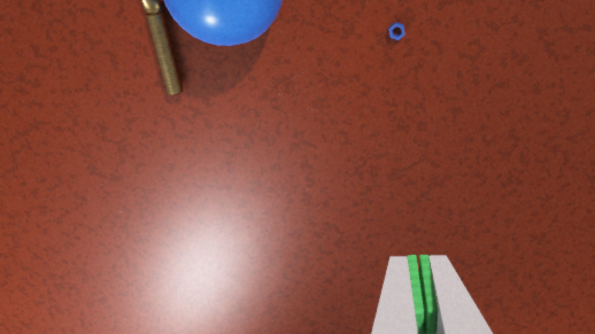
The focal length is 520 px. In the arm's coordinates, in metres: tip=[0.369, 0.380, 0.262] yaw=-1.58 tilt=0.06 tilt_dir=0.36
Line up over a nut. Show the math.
Nut: pixel (396, 25)
Spot straight below the gripper: (388, 20)
Error right in the image ≈ 0.005 m
Error up in the image ≈ -0.002 m
Image right, in the arm's axes = (cos(yaw), sin(yaw)) = (cos(-1.58), sin(-1.58)) = (-0.009, -1.000)
Image up, in the arm's axes = (-sin(yaw), cos(yaw)) = (1.000, -0.009)
Move = error right × image right + error up × image up = 0.005 × (-0.009, -1.000) + (-0.002) × (1.000, -0.009) = (-0.002, -0.005) m
New position = tip + move = (0.369, 0.380) + (-0.002, -0.005) = (0.367, 0.375) m
Length of the move = √((-0.002)² + (-0.005)²) = 0.005 m
Lined up to begin with (within 0.02 m)? 0.005 < 0.02, so yes
